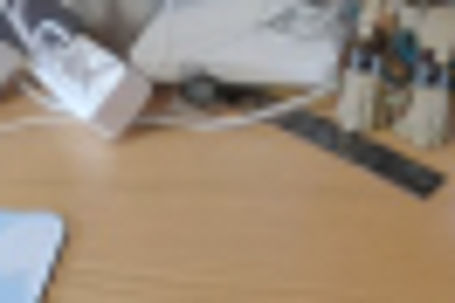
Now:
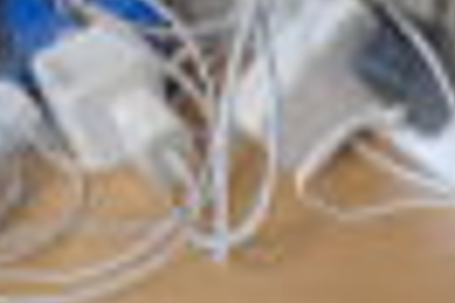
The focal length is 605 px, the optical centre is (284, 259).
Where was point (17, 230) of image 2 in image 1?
out of view
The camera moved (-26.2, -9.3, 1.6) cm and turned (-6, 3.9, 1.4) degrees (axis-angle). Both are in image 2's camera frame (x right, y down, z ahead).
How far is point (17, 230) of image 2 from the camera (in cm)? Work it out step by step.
In image 1: out of view, so can't triangulate
Estimated depth ≈ 31.8 cm
